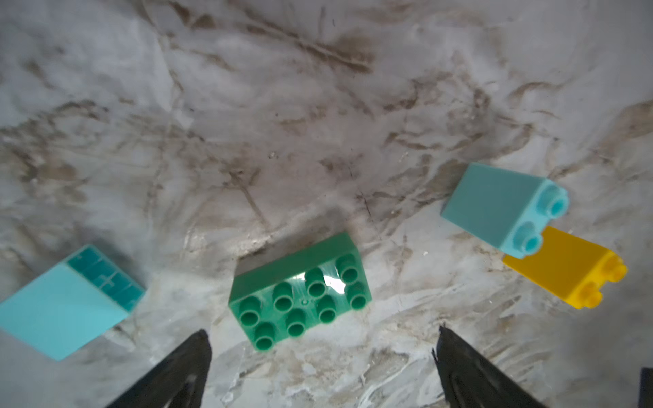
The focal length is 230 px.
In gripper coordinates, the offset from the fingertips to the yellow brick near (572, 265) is 13.7 centimetres right, 0.7 centimetres up and 3.7 centimetres forward.
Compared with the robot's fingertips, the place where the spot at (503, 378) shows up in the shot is lower.
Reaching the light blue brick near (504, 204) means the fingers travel 8.3 centimetres right, 4.3 centimetres up and 3.3 centimetres forward.
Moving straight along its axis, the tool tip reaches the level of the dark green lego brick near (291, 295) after 1.6 centimetres.
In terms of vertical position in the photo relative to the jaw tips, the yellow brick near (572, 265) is further up.
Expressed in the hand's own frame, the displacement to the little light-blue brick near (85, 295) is 9.9 centimetres left, 1.6 centimetres up and 0.8 centimetres forward.
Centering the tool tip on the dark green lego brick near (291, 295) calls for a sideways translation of 1.5 centimetres left.
